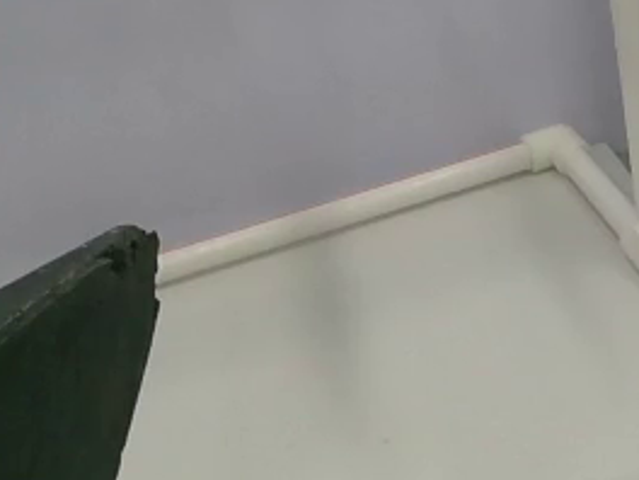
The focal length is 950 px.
For this image, determine the depth of the surface at (129, 149). Tell me briefly. The depth is 77.9 centimeters.
The surface at (22, 231) vs the surface at (531, 374), which is nearer the lens? Tell me briefly. The surface at (531, 374) sits closer.
What depth does the camera see the surface at (15, 236) at? Tell me briefly. 81.5 centimeters from the camera.
Which is closest to the camera between the surface at (330, 175) and the surface at (327, 355)? Tell me briefly. It looks like the surface at (327, 355) is nearer.
how far apart the surface at (327, 355) and the surface at (22, 231)
Tell me briefly. Approximately 30.1 centimeters.
